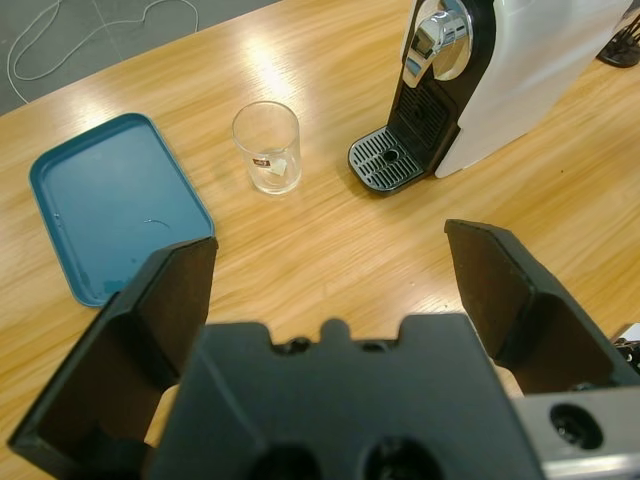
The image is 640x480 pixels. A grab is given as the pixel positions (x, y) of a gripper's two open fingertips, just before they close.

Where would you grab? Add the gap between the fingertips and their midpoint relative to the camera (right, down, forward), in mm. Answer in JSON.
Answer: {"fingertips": [[230, 150], [306, 136]], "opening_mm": 90, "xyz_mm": [-67, -135, 345]}

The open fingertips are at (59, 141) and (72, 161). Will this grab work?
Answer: Yes

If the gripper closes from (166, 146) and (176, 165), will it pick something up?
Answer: No

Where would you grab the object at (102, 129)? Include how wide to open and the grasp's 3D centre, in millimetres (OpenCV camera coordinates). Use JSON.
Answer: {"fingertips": [[72, 134], [84, 155]], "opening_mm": 44, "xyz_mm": [-334, -154, 395]}

